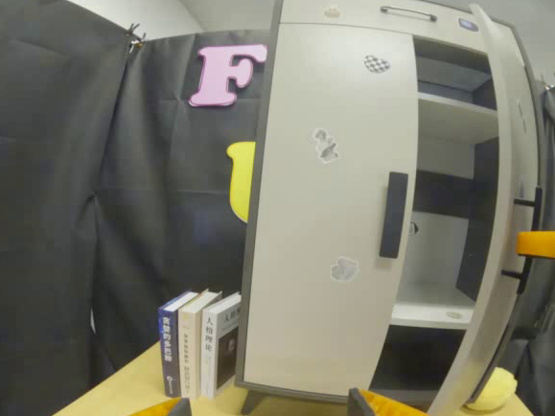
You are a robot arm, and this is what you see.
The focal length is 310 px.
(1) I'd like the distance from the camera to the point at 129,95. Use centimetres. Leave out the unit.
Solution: 110
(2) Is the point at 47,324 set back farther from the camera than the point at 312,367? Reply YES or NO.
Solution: YES.
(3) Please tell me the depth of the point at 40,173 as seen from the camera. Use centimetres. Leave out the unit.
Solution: 82
